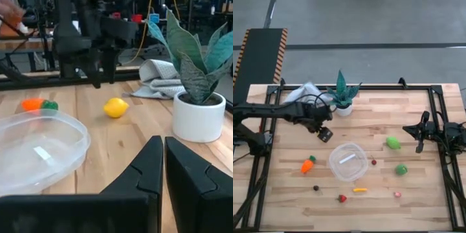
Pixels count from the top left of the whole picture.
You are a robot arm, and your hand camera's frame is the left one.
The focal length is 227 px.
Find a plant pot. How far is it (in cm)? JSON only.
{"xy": [199, 117], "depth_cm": 40.8}
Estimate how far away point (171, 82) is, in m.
0.655
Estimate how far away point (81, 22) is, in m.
0.415
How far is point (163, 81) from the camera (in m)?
0.661
